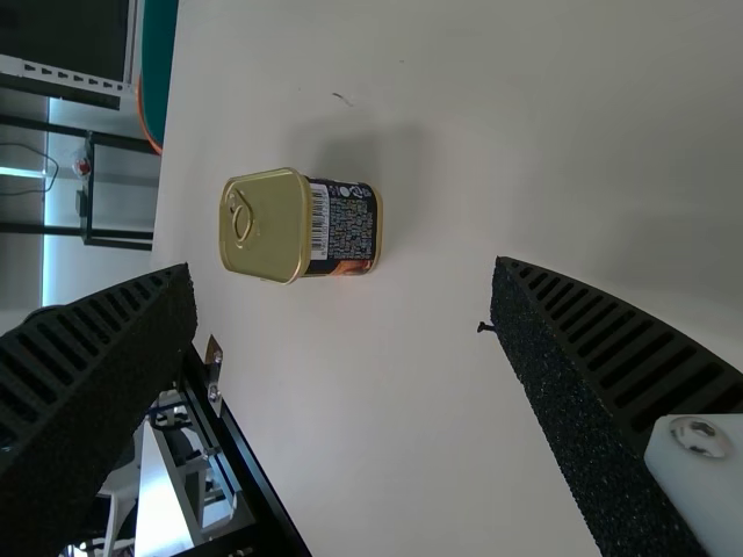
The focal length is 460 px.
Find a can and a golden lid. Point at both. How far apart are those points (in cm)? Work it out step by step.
Can: pixel (290, 225), depth ≈ 22.3 cm
Golden lid: pixel (264, 208), depth ≈ 24.7 cm
Offset across the image ≈ 2.2 cm
Depth offset = 24.7 - 22.3 = 2.4 cm
Total distance = √(offset across the image² + depth offset²) = √(2.2² + 2.4²) = 3.3 cm
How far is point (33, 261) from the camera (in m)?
2.362
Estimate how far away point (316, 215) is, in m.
0.217
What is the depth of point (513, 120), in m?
0.181
